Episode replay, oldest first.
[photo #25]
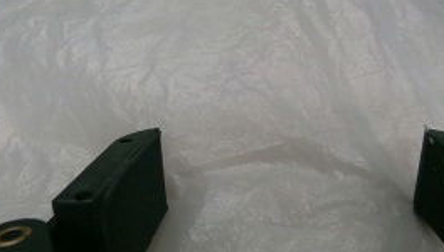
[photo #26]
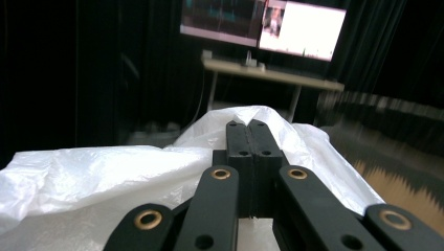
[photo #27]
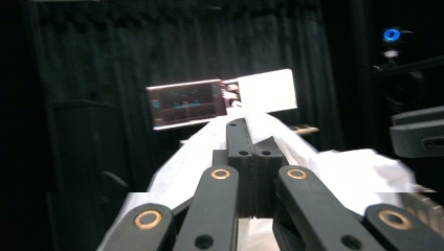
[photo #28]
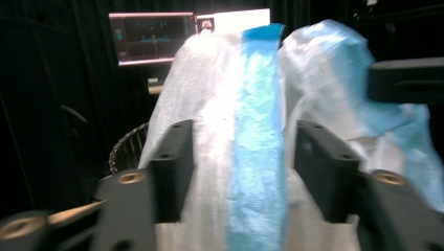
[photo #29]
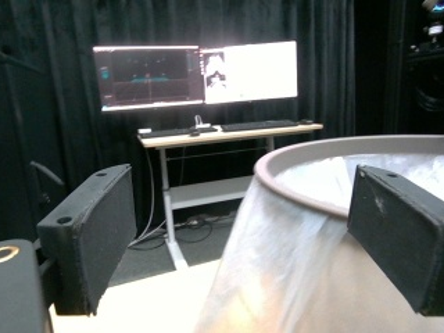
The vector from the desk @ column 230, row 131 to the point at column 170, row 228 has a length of 71.0 centimetres.
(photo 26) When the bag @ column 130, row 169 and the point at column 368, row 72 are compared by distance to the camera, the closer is the bag @ column 130, row 169.
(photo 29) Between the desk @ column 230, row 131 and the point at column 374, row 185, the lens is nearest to the point at column 374, row 185.
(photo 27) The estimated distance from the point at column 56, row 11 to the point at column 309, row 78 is 237.9 centimetres.
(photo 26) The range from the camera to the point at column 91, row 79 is 124.5 centimetres.
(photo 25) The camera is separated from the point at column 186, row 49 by 15.3 centimetres.
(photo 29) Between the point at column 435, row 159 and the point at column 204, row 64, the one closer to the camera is the point at column 435, row 159.
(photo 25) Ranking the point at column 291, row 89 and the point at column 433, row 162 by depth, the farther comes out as the point at column 291, row 89.
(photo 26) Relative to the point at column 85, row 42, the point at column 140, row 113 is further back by 90.8 centimetres.
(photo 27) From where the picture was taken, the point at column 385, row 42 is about 128.9 centimetres away.
